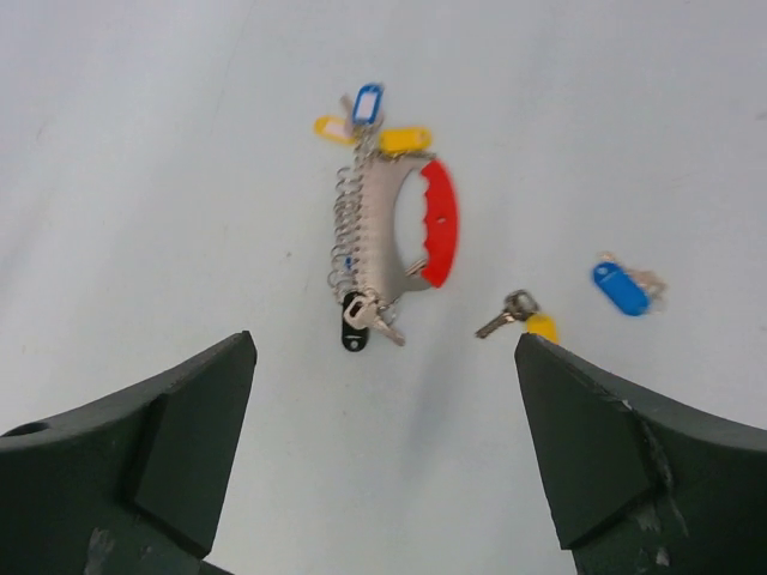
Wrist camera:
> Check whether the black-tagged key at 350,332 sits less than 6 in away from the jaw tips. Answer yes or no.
no
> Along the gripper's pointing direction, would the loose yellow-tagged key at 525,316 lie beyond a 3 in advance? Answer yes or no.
yes
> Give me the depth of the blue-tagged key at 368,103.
about 17.9 in
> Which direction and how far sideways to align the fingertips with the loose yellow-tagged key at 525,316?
right by 4.3 in
